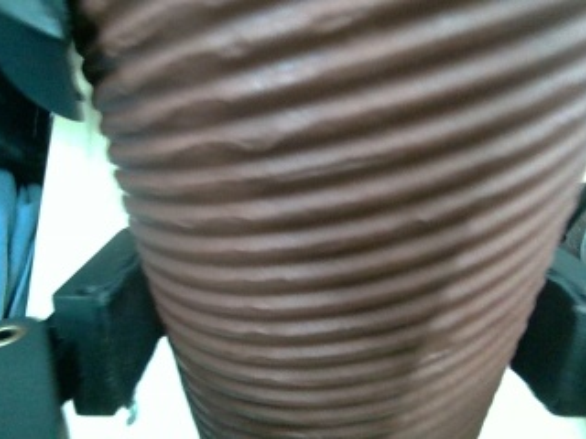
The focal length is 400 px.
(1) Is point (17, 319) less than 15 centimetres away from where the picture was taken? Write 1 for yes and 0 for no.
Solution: 1
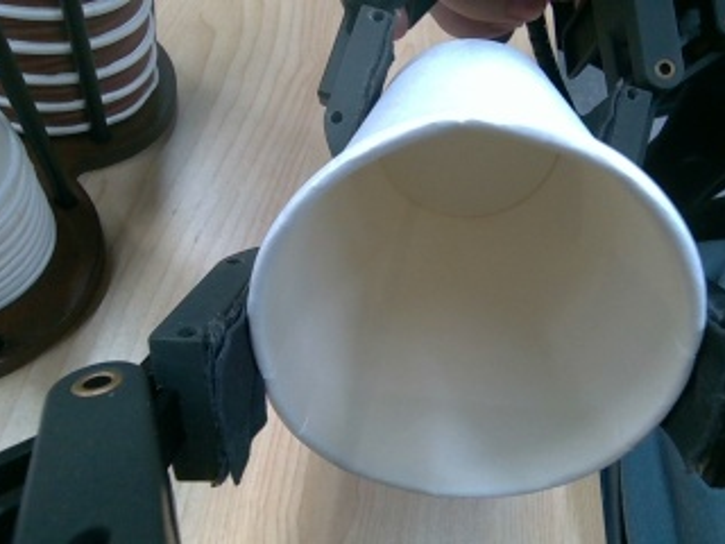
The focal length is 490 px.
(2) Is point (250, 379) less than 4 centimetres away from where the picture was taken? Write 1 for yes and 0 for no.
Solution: 0
